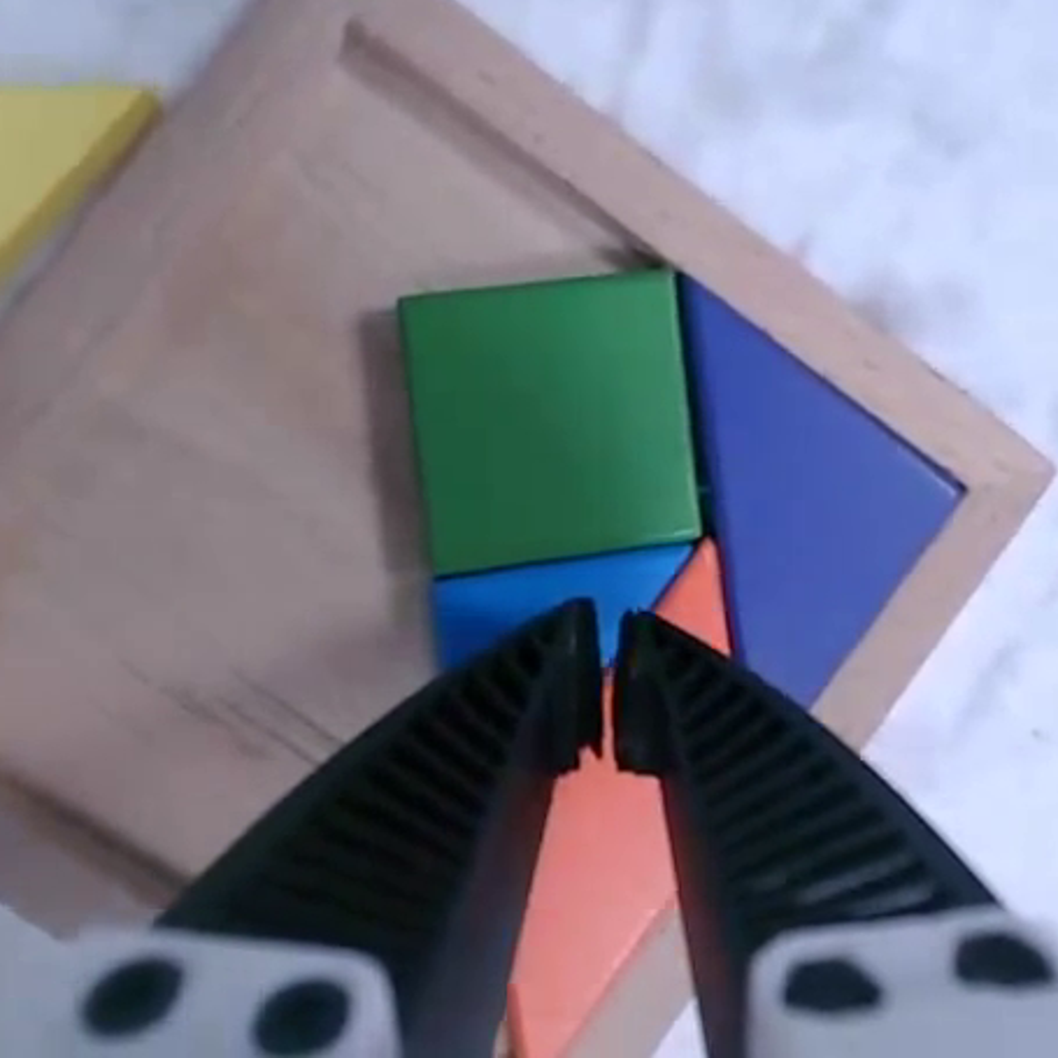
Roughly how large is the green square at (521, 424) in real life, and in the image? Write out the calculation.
Real size ≈ 3.4 cm
Opposite edges: (417, 436), (688, 407)
Size in pixels = √((688 − 417)² + (436 − 407)²) = 273 px
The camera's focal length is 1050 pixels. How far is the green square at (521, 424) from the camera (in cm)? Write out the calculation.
Distance = focal length × real size / size in pixels = 1050 × 3.4 / 273 = 13.1 cm
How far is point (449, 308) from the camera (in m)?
0.131
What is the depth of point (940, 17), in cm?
14.7
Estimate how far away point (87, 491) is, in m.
0.134
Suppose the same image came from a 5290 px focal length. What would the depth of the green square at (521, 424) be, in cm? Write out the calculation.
Distance = focal length × real size / size in pixels = 5290 × 3.4 / 273 = 65.9 cm
